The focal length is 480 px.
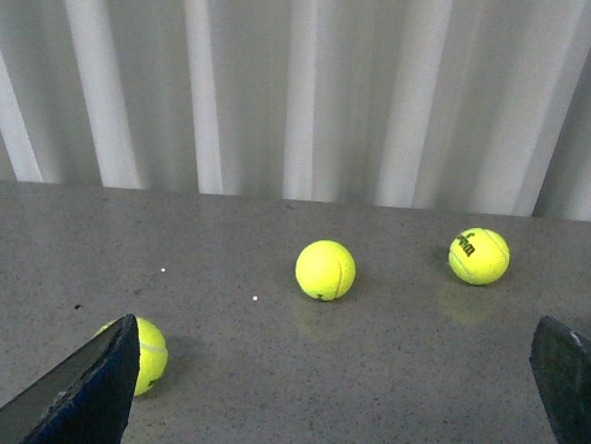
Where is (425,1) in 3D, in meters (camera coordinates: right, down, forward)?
(0.162, -0.275, 0.609)

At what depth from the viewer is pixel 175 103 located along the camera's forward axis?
27.59 inches

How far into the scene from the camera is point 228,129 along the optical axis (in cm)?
70.5

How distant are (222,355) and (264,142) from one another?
0.360m

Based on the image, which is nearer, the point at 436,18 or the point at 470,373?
the point at 470,373

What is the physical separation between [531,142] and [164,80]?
1.729ft

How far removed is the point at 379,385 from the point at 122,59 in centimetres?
53.7

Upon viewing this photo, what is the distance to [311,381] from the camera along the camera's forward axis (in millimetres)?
444

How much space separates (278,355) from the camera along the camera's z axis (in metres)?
0.470

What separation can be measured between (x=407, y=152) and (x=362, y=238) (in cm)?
14.6

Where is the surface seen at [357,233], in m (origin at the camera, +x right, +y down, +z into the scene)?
(0.088, 0.017, 0.688)

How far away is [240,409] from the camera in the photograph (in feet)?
1.349

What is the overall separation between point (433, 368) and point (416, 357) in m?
0.019

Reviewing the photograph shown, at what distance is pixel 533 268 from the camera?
2.086 feet

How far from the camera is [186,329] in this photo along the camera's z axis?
49.1 centimetres

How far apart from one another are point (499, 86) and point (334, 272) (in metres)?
0.368

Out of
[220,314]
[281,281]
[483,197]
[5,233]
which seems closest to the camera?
[220,314]

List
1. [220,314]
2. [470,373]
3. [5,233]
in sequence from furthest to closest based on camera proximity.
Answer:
1. [5,233]
2. [220,314]
3. [470,373]

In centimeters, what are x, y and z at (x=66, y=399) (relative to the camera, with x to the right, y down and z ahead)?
(-3.5, 2.7, 7.2)

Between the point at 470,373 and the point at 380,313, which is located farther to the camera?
the point at 380,313

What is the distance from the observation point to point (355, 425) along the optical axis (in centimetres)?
40.4

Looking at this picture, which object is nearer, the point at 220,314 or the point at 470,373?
the point at 470,373

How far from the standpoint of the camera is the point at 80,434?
7.5 cm
